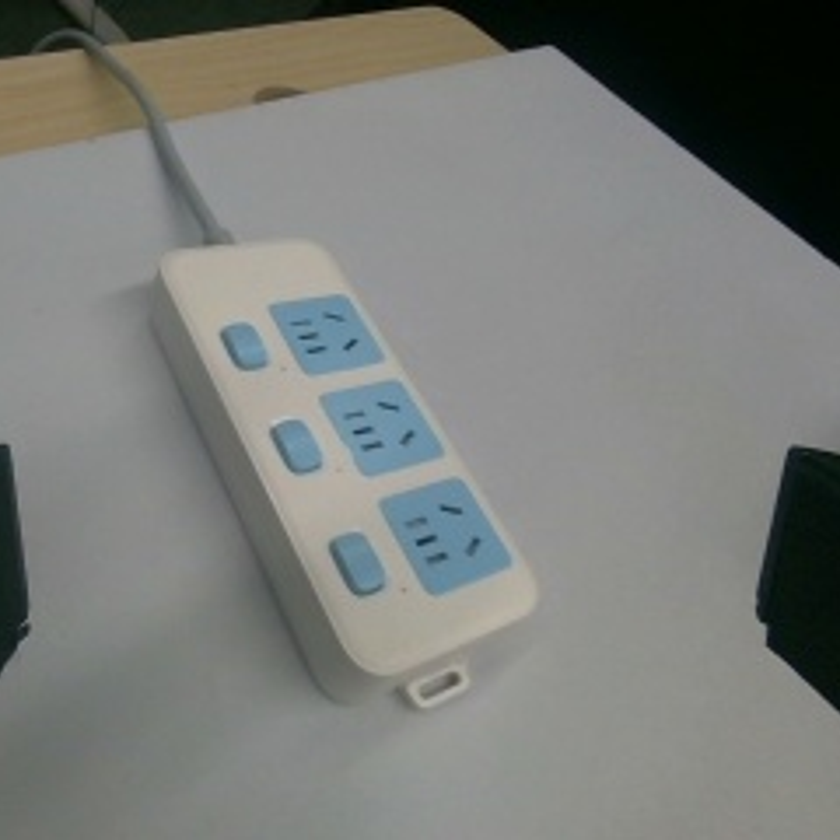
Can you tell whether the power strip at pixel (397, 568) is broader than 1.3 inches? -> Yes.
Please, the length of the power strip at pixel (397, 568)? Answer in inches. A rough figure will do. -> 7 inches end to end.
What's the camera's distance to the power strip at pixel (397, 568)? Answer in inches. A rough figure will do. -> Close to 9 inches.
